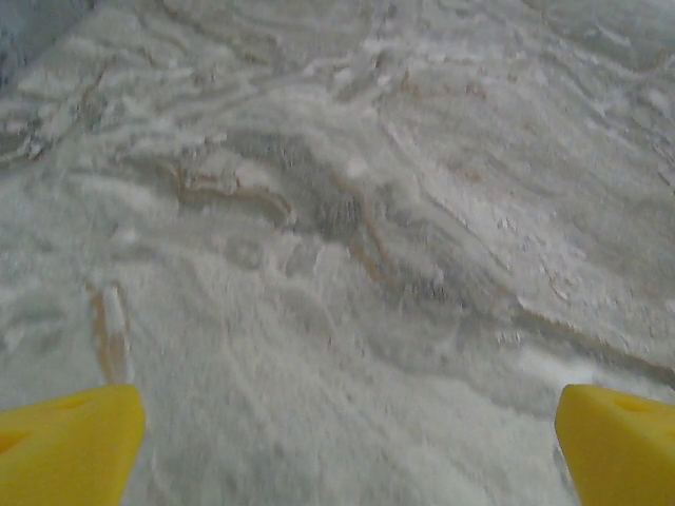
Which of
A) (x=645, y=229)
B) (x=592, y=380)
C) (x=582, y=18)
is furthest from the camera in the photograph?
(x=582, y=18)

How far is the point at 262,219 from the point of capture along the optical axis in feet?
0.639

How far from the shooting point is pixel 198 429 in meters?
0.148

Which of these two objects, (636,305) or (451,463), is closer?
(451,463)

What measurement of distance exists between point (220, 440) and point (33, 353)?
0.254 feet

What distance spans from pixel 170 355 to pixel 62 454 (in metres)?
0.091

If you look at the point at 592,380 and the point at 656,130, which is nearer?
the point at 592,380

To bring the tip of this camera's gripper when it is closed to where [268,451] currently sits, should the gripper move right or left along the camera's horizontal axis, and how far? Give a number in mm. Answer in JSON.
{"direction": "left", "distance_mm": 28}

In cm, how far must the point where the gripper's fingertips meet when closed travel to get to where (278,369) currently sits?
7.6

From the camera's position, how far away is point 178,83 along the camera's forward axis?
0.229m

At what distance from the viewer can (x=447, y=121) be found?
0.810 feet

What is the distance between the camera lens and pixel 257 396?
0.157 m

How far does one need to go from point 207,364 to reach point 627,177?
25.7cm

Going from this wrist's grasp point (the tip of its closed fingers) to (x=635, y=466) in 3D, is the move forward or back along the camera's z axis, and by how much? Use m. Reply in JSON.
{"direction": "back", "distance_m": 0.023}

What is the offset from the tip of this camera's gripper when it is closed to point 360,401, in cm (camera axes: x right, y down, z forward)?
(0.6, 2.3, 6.9)

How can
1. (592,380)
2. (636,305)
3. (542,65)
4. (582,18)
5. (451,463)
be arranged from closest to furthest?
(451,463) < (592,380) < (636,305) < (542,65) < (582,18)

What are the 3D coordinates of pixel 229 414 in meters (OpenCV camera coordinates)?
(-0.042, 0.060, 0.152)

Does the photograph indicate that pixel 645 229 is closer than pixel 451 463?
No

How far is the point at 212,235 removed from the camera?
187 mm

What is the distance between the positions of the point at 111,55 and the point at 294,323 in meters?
0.190

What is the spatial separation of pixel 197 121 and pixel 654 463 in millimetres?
224

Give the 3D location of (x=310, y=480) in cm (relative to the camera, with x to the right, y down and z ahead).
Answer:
(-1.1, 8.0, 14.6)

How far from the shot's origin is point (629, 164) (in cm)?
25.3

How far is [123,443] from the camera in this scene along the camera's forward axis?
8.9cm

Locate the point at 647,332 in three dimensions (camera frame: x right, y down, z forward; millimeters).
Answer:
(146, 38, 196)

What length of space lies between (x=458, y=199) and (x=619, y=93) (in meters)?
0.173

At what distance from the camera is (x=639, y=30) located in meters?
0.334
